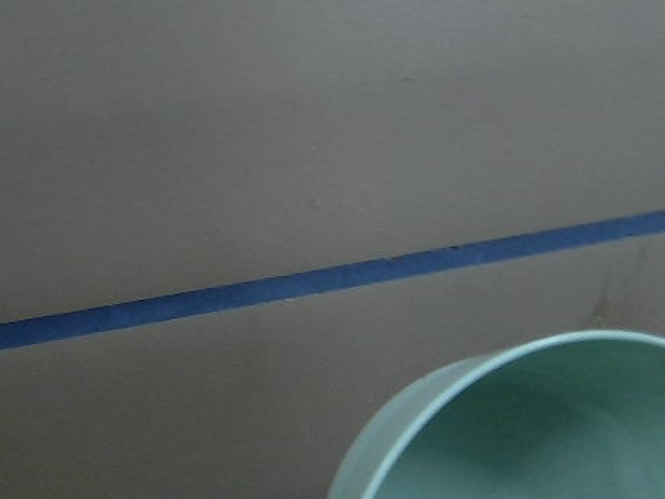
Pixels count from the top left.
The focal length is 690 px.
Prompt: Could you check which is nearer to the camera, the point at (x=89, y=434) or the point at (x=603, y=372)?
Response: The point at (x=603, y=372).

Prompt: Depth of the point at (x=283, y=136) from the viewer?
Response: 28.8 cm.

Prompt: Find the distance between the point at (x=311, y=213) and the camera.
Response: 29.0 cm.

Prompt: Tell me if the point at (x=130, y=219) is beyond 38 cm from the camera. Return a boolean.
Response: False

